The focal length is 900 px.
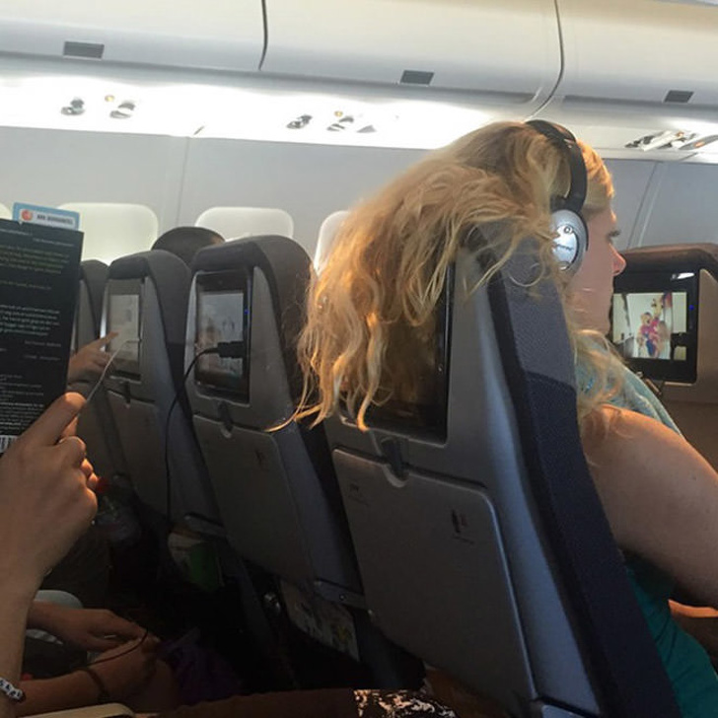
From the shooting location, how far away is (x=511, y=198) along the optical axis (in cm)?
141

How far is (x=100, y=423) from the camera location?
3629 mm

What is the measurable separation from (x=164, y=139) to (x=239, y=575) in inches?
112

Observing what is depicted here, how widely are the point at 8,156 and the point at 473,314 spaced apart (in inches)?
154

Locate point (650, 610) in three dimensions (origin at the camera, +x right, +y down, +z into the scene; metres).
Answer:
(0.47, 0.41, 1.46)

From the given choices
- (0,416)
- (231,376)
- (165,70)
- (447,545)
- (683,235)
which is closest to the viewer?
(0,416)

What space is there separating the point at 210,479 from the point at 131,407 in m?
0.47

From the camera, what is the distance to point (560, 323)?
1231mm

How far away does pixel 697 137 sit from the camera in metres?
5.01

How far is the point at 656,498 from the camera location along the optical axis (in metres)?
1.32

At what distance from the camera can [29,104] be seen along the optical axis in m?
3.85

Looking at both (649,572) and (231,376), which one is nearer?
(649,572)

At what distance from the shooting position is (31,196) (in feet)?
15.1

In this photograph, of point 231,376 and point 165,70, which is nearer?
point 231,376

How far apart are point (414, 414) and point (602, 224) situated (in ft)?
1.84

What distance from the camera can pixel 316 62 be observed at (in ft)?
11.8

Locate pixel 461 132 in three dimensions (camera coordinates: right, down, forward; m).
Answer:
(0.52, -1.15, 4.59)

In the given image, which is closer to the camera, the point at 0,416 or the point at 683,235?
the point at 0,416

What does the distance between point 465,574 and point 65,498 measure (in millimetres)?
619

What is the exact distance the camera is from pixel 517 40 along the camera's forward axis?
3799 millimetres

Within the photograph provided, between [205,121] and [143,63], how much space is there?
2.56 feet

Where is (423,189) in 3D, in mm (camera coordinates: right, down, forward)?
(101, -263, 1402)

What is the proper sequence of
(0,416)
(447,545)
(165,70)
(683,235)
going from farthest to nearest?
(683,235), (165,70), (447,545), (0,416)
